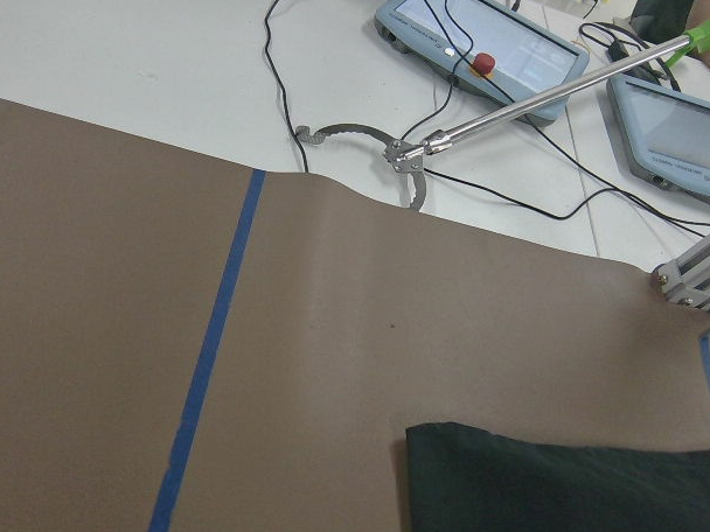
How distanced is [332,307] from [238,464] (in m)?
0.124

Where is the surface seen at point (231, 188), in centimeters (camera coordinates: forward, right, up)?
(41.9, -9.5, 6.0)

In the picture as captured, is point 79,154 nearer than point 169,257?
No

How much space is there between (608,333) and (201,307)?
12.69 inches

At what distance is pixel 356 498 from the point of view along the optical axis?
0.318 metres

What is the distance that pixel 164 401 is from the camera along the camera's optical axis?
0.317 meters

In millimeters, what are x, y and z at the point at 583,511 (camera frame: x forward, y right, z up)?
(348, 146, -157)

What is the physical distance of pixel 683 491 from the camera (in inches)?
14.93

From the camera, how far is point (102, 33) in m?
0.626

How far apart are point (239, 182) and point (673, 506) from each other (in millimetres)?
387

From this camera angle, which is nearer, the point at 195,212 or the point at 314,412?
the point at 314,412

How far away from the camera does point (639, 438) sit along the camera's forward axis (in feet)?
1.304

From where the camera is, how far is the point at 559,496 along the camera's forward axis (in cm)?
35.0

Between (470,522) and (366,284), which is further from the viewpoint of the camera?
(366,284)

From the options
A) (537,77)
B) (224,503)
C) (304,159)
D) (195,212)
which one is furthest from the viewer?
(537,77)

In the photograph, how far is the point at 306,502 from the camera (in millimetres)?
309

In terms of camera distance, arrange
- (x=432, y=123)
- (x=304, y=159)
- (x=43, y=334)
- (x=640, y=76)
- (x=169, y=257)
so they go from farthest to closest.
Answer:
(x=640, y=76)
(x=432, y=123)
(x=304, y=159)
(x=169, y=257)
(x=43, y=334)

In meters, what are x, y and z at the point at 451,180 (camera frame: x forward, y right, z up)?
(0.657, 0.116, 0.104)

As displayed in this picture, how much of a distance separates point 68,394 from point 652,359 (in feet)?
1.398

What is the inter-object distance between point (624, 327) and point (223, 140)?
433mm

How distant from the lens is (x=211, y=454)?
30.8 cm

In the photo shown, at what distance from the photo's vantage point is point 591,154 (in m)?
0.766

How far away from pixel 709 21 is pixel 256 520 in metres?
1.024
